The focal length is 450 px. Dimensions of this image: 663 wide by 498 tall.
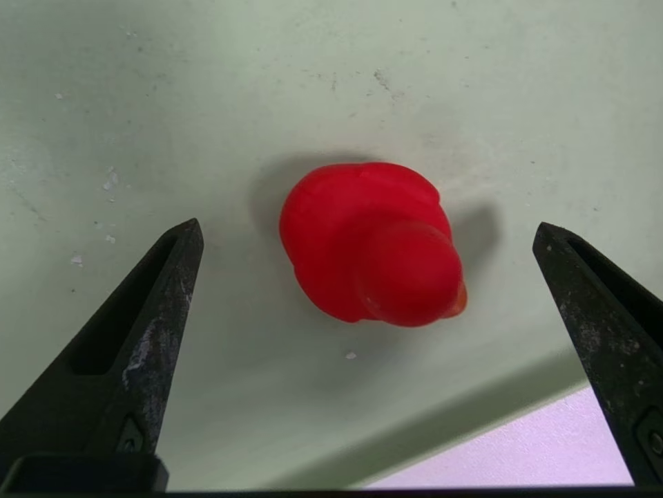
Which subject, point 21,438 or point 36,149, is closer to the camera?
point 21,438

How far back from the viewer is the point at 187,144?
0.13m

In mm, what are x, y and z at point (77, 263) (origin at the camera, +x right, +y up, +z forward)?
(-79, -5, 138)

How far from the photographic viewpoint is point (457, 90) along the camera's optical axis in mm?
133

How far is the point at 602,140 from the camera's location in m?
0.14

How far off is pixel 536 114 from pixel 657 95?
0.126 feet

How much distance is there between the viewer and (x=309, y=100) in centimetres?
13.2

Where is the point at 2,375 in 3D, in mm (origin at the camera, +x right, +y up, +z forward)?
(-106, -41, 143)

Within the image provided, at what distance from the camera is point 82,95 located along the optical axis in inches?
5.07

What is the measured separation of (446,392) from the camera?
15.1cm

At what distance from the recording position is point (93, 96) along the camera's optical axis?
12.9cm

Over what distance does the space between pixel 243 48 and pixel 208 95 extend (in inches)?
0.66

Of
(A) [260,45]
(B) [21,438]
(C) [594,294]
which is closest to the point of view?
(B) [21,438]

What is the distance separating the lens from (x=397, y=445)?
151mm

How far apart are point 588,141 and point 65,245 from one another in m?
0.17

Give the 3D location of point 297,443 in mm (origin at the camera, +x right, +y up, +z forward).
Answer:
(-12, -67, 152)

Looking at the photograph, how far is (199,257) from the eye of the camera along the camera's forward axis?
0.12 meters

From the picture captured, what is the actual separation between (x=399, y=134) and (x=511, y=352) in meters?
0.08

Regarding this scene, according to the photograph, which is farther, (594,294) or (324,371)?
(324,371)

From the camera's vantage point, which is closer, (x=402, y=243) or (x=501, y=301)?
(x=402, y=243)

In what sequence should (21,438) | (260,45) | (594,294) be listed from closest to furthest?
(21,438), (594,294), (260,45)

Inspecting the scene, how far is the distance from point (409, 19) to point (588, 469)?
16.8cm

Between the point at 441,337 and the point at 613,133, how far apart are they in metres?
0.08
